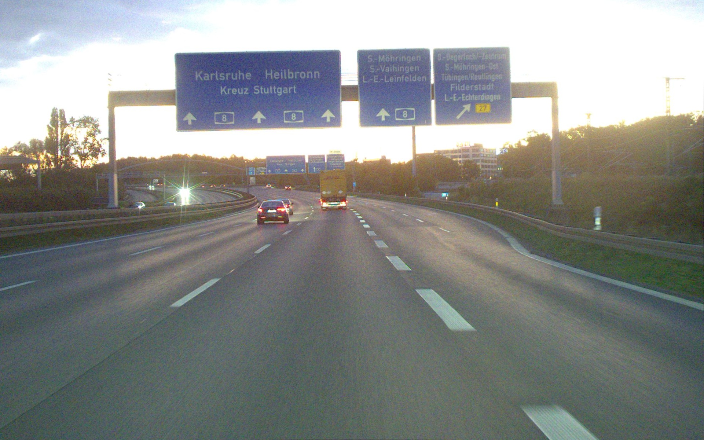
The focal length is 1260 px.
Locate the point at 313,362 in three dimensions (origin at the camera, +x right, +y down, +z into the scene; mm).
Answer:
(-346, 1386, 11909)

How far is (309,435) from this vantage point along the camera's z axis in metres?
8.26

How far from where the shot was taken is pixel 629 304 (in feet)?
60.5

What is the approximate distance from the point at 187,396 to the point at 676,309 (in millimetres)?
9631

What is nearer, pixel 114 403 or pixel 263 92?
pixel 114 403

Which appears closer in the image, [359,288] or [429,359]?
[429,359]

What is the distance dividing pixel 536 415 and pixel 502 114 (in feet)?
198

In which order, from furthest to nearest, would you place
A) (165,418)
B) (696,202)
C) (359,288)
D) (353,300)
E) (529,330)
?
(696,202) > (359,288) > (353,300) > (529,330) > (165,418)

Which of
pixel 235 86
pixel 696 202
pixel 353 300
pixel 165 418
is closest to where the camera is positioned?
pixel 165 418

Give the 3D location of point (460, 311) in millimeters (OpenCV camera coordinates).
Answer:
(1523, 1307, 17281)

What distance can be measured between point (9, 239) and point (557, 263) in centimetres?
2000

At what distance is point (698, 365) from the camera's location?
11824 millimetres

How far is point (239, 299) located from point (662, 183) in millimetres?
51766

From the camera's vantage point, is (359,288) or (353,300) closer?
(353,300)

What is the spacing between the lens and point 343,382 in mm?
10670

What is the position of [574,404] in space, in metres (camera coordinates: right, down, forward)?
(1.70, 1.42, 9.52)

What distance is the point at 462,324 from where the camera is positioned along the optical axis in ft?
51.2

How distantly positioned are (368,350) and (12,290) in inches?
428

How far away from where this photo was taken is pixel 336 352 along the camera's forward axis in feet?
41.5

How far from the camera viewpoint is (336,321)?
16035 millimetres

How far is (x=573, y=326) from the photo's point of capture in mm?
15332

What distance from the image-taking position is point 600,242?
3003 centimetres

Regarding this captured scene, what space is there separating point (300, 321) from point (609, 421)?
25.0ft
